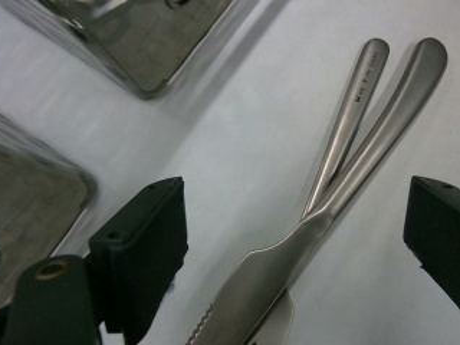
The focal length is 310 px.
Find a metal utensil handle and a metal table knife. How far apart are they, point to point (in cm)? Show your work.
Metal utensil handle: at (374, 53), depth ≈ 15.9 cm
Metal table knife: at (270, 268), depth ≈ 13.1 cm
Offset across the image ≈ 11.4 cm
Depth offset = 15.9 - 13.1 = 2.8 cm
Distance = √(offset across the image² + depth offset²) = √(11.4² + 2.8²) = 11.7 cm
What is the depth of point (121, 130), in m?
0.155
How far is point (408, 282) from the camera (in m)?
0.140
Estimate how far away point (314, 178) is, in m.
0.149
